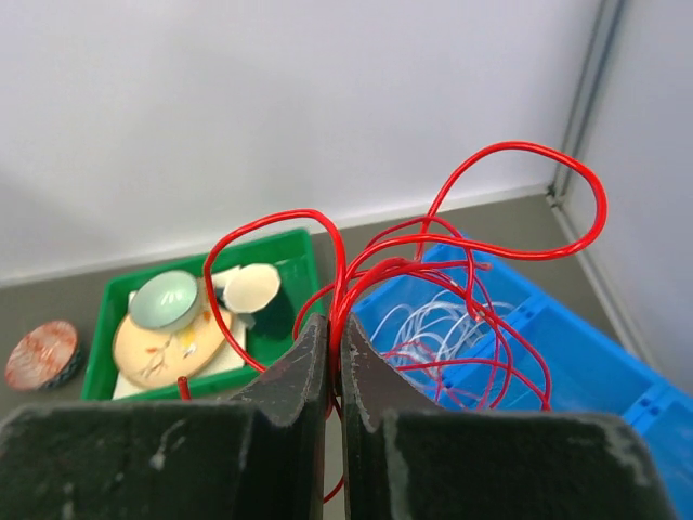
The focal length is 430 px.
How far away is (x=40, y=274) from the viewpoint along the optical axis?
88.7 cm

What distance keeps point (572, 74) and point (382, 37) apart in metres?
0.296

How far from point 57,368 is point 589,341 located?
761mm

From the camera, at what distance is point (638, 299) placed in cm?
61.8

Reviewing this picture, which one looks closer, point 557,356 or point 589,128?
point 557,356

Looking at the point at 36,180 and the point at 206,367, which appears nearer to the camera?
the point at 206,367

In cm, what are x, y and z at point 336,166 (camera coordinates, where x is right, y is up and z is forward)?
(-1.7, 16.8, 73.6)

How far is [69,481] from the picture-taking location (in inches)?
1.18

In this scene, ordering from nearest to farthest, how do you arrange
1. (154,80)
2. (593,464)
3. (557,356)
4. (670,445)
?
(593,464)
(670,445)
(557,356)
(154,80)

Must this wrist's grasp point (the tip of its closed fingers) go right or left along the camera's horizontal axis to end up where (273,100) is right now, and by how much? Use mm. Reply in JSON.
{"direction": "left", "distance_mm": 106}

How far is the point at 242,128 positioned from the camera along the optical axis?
668mm

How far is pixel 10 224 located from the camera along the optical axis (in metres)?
0.789

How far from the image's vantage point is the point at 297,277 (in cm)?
74.7

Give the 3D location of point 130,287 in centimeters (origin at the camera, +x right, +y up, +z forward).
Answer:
(-38.4, -4.3, 75.0)

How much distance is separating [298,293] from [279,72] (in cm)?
34.7

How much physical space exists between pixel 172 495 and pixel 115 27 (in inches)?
26.54

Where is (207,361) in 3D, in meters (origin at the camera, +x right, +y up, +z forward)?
(-0.209, -0.147, 0.637)

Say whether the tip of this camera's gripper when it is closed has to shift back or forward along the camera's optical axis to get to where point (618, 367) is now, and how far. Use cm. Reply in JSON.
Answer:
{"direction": "forward", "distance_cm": 31.8}

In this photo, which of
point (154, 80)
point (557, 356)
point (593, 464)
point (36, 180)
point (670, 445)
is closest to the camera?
point (593, 464)

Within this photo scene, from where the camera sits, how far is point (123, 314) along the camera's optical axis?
736 millimetres

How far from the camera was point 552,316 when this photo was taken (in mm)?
515

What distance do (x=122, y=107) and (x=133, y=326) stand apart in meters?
0.347

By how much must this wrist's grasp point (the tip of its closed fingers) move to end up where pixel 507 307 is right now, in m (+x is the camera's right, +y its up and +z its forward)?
(0.222, -0.039, 0.424)

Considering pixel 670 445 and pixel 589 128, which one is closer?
pixel 670 445

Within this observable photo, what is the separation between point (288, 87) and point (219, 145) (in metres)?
0.155

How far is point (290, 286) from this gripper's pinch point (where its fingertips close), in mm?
596

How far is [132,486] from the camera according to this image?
1.18 inches
